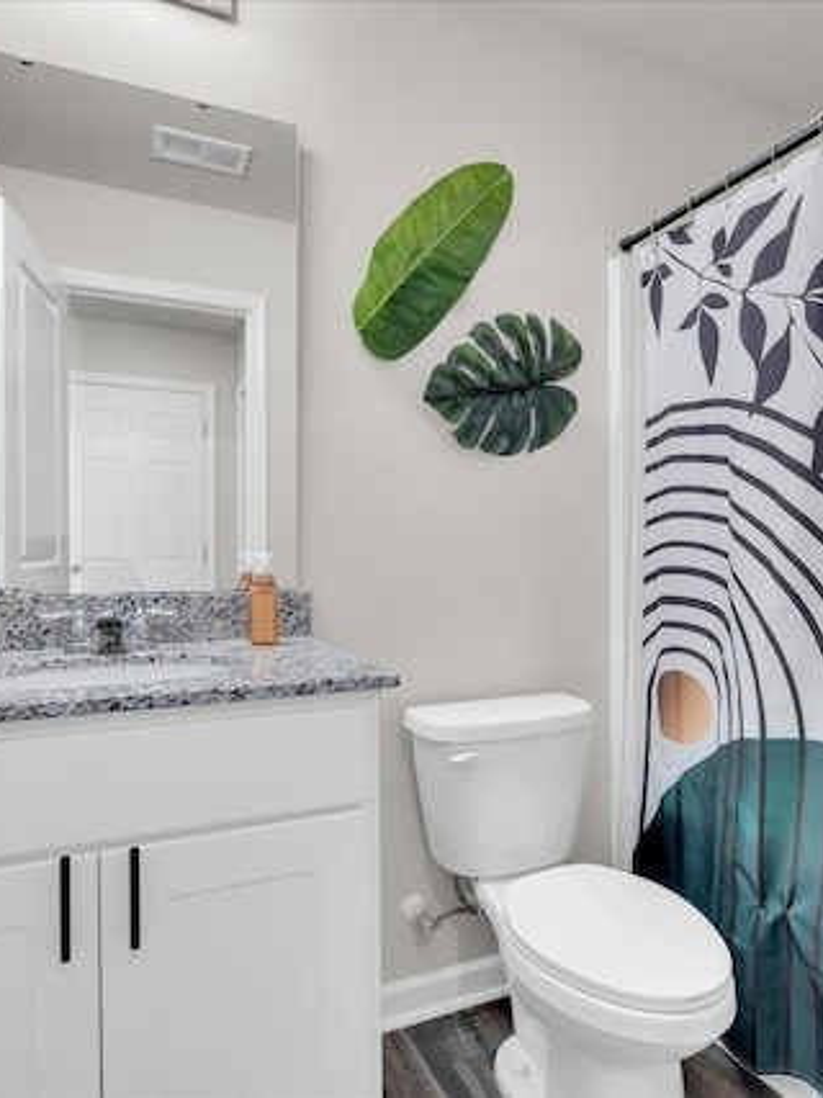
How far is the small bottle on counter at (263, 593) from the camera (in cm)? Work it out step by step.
Edge pixels: (261, 551), (265, 646)
Actual span ≈ 19.3 cm
Span in the image = sqrt((265 - 261)^2 + (646 - 551)^2) = 95 px
Focal length ≈ 760 px
Depth = focal length * actual span / span in the image = 760 * 19.3 / 95 = 154.4 cm
